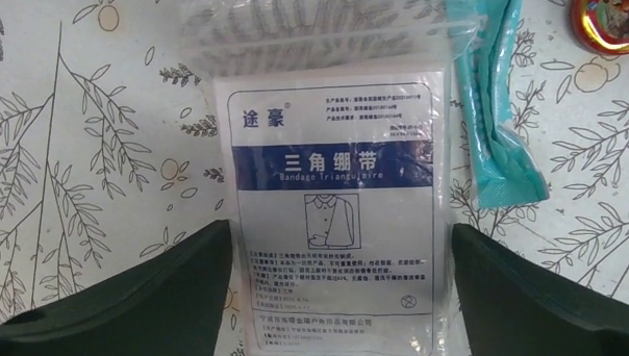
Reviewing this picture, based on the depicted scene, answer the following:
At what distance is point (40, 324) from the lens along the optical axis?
7.0 cm

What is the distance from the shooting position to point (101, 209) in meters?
0.18

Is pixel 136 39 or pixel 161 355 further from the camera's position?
pixel 136 39

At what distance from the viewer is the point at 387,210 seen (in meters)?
0.13

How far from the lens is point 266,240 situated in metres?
0.14

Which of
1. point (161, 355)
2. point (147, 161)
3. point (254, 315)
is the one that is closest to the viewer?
point (161, 355)

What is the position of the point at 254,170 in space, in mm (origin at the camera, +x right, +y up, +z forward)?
(-17, 2, 133)

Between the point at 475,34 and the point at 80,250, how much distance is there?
166 mm

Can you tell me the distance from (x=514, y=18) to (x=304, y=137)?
6.8 cm

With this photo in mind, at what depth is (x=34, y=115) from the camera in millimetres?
174

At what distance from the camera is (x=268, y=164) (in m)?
0.13

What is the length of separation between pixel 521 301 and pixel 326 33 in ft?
0.33

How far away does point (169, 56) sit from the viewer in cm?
15.8

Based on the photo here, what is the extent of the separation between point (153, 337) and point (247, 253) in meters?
0.05

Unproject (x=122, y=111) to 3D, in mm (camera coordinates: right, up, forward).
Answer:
(-69, 24, 166)

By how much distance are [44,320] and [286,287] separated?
7.6 centimetres

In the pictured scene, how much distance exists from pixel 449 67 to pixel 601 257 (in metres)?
0.08

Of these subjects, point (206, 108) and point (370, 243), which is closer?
point (370, 243)

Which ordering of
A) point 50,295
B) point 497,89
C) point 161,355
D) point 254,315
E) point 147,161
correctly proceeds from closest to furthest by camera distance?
1. point 161,355
2. point 497,89
3. point 254,315
4. point 147,161
5. point 50,295

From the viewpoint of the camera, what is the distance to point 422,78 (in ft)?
0.40

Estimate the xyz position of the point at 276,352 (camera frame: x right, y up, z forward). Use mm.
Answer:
(-12, -59, 152)

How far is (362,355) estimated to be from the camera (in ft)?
0.48

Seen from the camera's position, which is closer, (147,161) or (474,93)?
(474,93)
